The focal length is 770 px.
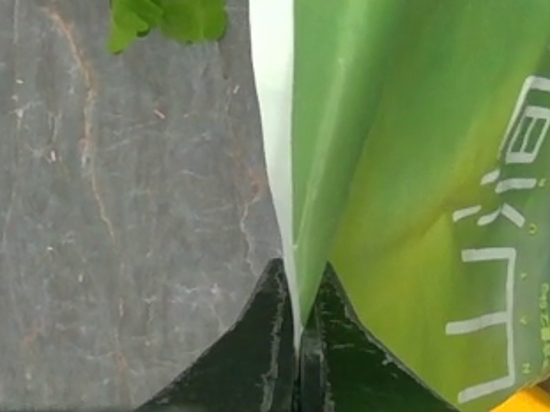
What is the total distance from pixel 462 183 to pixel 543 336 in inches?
3.10

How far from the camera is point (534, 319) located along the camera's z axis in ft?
0.746

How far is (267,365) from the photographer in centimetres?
9.4

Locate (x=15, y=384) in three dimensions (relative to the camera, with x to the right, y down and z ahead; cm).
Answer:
(-20.8, 14.3, 62.8)

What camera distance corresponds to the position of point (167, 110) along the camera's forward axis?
1.691 feet

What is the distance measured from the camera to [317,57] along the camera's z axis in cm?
11.5

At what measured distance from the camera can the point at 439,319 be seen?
188 mm

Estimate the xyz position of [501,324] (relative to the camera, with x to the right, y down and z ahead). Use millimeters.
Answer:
(64, 33, 213)

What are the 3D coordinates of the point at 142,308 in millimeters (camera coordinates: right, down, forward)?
(-92, 72, 546)

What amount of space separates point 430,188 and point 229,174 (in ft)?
1.082

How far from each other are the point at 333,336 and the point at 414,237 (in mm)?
73

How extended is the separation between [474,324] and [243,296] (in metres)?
0.306

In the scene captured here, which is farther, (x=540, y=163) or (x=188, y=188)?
(x=188, y=188)

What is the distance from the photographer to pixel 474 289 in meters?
0.199

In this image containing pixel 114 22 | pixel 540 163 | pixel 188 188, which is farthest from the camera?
pixel 188 188

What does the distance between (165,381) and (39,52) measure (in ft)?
0.850

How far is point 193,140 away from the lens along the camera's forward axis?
19.92 inches

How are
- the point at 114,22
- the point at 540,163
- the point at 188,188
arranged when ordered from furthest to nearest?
the point at 188,188
the point at 114,22
the point at 540,163

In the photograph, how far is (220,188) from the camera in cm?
49.9

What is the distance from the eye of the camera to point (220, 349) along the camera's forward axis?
0.330 ft

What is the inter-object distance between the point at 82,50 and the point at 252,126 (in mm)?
155
